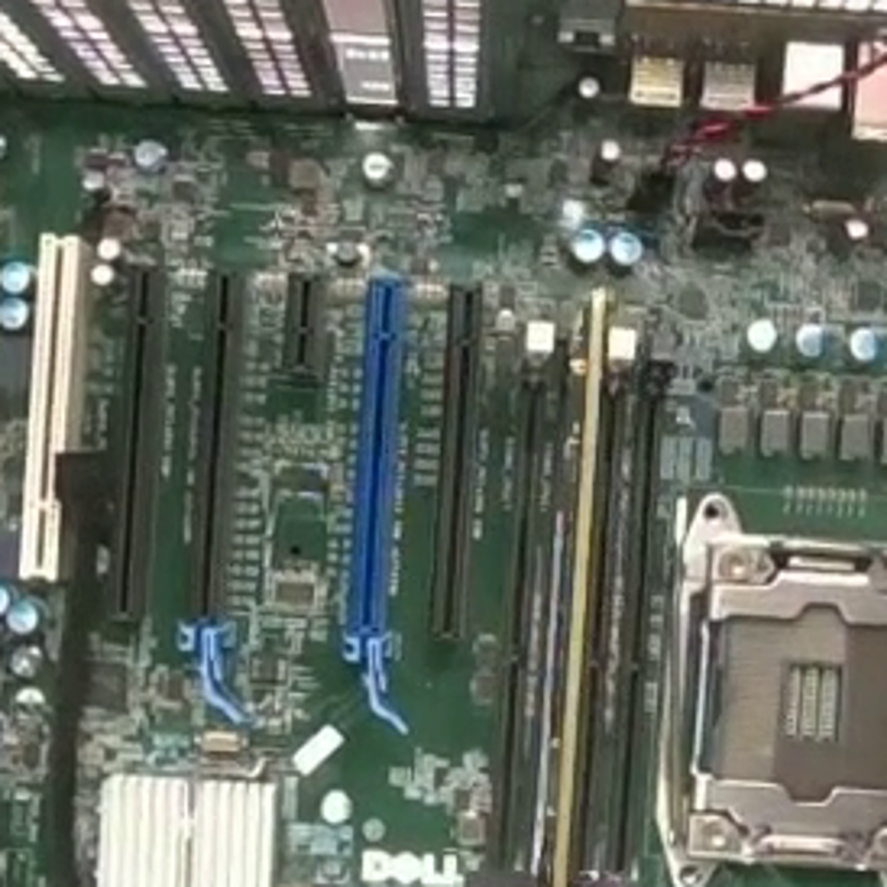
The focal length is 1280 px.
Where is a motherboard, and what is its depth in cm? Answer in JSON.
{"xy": [509, 500], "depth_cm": 33.1}
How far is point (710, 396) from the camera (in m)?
0.331
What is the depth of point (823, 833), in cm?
32.9
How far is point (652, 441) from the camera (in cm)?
32.6
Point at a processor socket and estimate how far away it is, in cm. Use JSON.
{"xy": [804, 655], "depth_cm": 33.0}
